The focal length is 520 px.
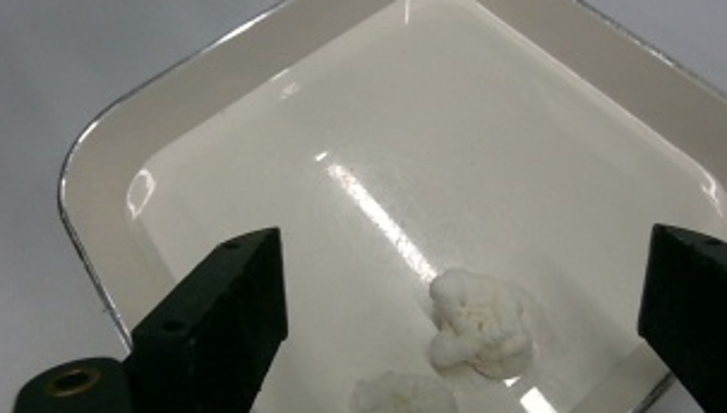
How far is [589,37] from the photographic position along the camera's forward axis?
0.483ft

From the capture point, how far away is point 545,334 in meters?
0.118

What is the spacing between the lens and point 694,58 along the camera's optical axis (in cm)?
15.2

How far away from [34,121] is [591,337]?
187 millimetres

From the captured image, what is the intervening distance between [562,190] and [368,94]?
6.7 centimetres

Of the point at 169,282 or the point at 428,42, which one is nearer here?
the point at 169,282

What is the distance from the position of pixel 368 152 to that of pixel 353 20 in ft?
0.174

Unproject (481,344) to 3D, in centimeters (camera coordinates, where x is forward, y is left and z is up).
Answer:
(11.2, -2.6, -3.0)

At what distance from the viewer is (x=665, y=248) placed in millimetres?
81

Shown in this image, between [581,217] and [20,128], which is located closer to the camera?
[581,217]

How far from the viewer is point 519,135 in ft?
0.484

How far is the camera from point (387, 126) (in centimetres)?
15.8

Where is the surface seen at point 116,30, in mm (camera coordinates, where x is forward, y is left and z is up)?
(205, 91, 65)

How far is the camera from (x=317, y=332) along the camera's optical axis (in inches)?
5.10

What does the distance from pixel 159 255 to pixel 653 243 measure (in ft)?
0.408

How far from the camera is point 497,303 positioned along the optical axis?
115 mm

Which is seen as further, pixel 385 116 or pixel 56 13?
pixel 56 13
